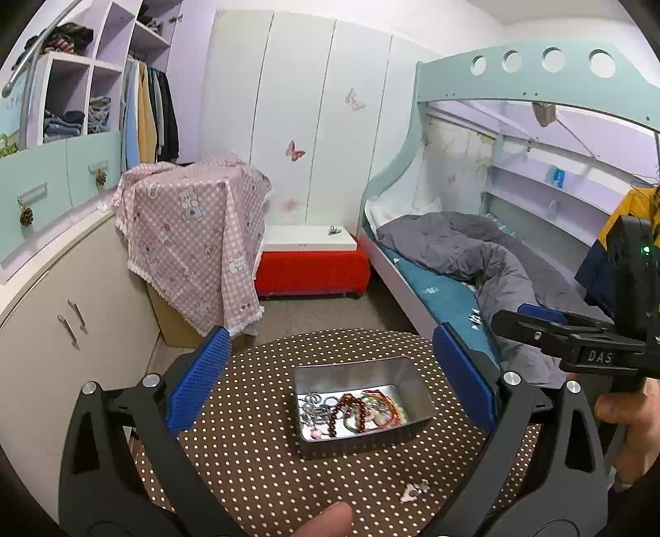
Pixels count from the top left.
1. By what amount is pixel 411,115 deeper than pixel 141,283? Tell me briefly.
It's 62.5 cm deeper.
2. Could you estimate how much farther pixel 442,264 is from the camera than pixel 259,374? Tell me briefly.
I'd say 88.5 cm.
3. Based on this photo, what's the distance between pixel 411,115 and the metal tin at 421,390? Tell me briefly.
~173.9 cm
4. Given pixel 200,323 and the round table at 256,434, return the one closer to the camera. Tell me briefly.
The round table at 256,434 is the nearer one.
5. In terms of depth, which comes first from the camera: pixel 260,260 or the metal tin at 421,390? Tell me briefly.
It's the metal tin at 421,390.
